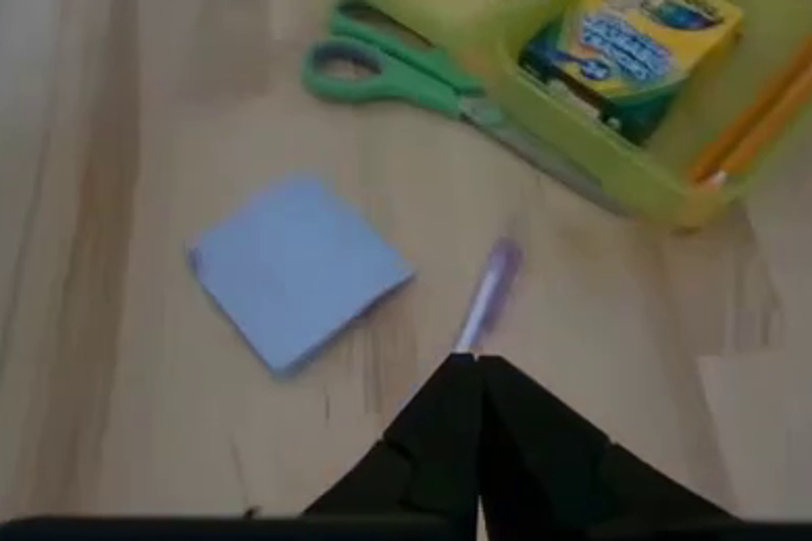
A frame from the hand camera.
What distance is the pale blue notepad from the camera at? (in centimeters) 29.8
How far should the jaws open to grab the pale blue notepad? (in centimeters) 7.7
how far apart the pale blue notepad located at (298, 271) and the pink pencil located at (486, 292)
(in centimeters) 8.4
